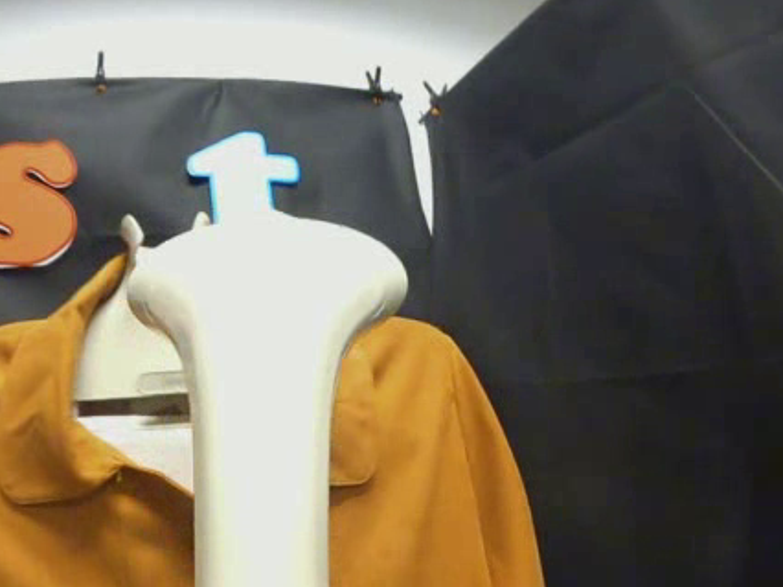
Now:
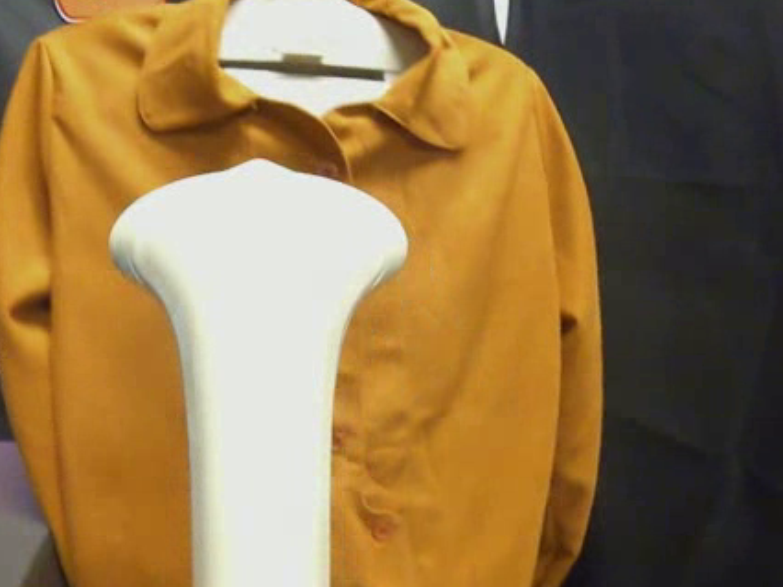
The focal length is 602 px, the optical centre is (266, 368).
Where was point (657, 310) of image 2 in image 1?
[623, 517]
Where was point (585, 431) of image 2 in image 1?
out of view
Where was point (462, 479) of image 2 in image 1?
out of view
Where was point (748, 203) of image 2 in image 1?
[709, 390]
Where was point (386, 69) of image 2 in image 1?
hidden
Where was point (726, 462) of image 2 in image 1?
out of view
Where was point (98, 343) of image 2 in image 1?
out of view
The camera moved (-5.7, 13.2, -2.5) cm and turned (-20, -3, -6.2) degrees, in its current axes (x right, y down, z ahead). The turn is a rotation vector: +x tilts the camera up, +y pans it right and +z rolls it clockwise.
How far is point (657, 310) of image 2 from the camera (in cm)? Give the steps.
Same point in image 1: (623, 517)
Lens distortion: too large to triangulate
Estimated depth ≈ 72.1 cm
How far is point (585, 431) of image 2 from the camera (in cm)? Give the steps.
Same point in image 1: out of view, so can't triangulate
Estimated depth ≈ 45.1 cm
